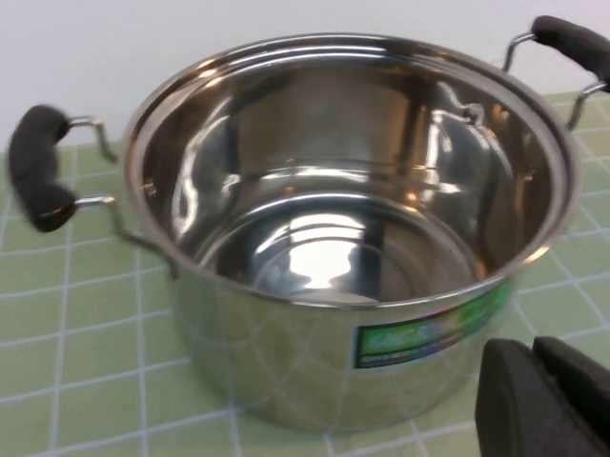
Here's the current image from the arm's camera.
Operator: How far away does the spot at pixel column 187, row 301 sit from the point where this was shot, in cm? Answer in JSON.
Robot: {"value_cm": 27.6}
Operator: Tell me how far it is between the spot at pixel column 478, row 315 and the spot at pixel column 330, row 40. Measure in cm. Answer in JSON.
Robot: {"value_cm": 21.5}
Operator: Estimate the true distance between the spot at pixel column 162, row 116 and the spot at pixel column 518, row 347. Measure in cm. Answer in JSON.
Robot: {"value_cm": 27.0}
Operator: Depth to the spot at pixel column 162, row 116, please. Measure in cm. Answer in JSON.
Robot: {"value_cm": 33.0}
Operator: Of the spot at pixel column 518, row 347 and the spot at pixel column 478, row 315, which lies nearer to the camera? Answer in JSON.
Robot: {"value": "spot at pixel column 518, row 347"}
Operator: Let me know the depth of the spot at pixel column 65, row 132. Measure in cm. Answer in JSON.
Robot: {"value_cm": 27.5}
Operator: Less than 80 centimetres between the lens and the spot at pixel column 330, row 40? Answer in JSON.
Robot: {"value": true}
